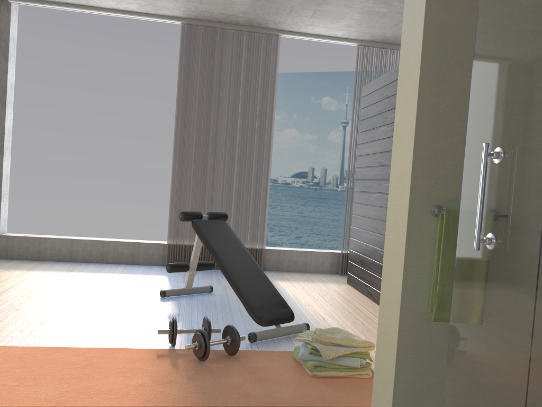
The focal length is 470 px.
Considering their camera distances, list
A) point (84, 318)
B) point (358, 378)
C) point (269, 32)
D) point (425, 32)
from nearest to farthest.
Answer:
point (425, 32) → point (358, 378) → point (84, 318) → point (269, 32)

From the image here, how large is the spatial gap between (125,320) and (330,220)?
32.3 meters

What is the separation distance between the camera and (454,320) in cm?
147

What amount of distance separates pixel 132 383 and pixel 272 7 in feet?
12.3

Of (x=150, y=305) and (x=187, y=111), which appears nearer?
(x=150, y=305)

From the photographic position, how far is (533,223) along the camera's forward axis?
3.80ft

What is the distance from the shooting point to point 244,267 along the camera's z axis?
11.4 ft

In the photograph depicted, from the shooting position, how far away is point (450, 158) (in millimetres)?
1803

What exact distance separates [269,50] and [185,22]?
97 cm

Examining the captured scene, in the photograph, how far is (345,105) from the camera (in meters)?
34.6

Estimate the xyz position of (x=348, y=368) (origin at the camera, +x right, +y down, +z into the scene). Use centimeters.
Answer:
(41, 88, 252)

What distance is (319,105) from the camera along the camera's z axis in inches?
1390

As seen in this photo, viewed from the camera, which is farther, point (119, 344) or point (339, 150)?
point (339, 150)

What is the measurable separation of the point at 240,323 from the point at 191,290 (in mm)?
842

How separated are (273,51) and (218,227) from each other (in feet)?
8.26

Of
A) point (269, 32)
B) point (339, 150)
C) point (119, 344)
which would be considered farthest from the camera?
point (339, 150)

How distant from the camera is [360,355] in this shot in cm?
254

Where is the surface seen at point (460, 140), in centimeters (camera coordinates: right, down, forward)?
(73, -24, 181)

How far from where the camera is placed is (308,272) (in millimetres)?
5622

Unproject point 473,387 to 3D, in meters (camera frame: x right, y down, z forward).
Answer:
(0.58, 0.53, 1.35)

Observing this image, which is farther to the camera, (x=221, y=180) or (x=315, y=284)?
(x=221, y=180)

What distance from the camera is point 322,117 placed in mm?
35240

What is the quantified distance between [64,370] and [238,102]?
3.64 m
